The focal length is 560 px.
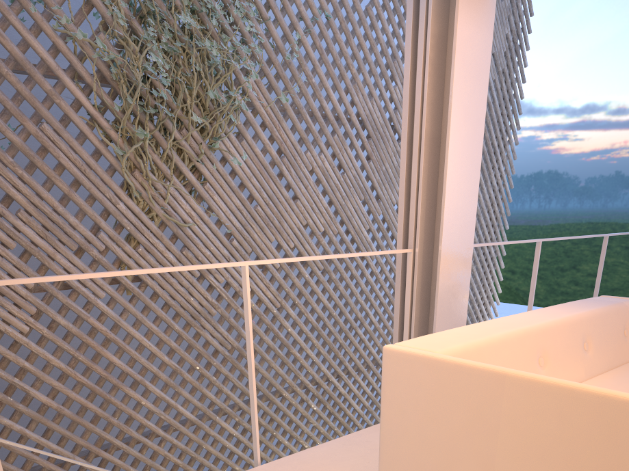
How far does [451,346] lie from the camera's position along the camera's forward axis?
1074 millimetres

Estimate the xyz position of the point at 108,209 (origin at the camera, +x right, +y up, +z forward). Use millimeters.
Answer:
(-867, 94, 2616)

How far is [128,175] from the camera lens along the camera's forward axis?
2681 mm

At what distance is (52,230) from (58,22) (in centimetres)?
76

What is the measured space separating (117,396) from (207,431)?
1.41 metres

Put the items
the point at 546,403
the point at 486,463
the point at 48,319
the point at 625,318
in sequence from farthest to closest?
the point at 48,319, the point at 625,318, the point at 486,463, the point at 546,403

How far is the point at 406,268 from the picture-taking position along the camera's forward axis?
1.73m

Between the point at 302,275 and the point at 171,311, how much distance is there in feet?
4.46

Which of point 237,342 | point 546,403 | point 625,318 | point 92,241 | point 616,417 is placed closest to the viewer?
point 616,417

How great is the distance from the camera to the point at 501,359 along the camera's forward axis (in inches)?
45.0

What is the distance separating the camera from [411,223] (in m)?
1.69

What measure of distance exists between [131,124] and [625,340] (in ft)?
6.94

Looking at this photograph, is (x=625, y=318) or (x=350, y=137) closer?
(x=625, y=318)

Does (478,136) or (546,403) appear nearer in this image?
(546,403)

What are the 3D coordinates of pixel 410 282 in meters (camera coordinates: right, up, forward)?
(0.27, -0.13, 1.69)

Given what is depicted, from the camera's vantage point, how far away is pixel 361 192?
3.91 meters

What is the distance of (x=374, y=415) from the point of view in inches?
161

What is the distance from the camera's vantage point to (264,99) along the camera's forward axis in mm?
3282

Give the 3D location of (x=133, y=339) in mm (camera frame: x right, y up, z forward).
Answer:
(-1318, -715, 4164)

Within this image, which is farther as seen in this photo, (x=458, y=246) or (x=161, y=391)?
(x=161, y=391)

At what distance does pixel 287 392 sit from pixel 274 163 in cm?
129

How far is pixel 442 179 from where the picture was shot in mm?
1699

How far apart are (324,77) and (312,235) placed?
80 cm
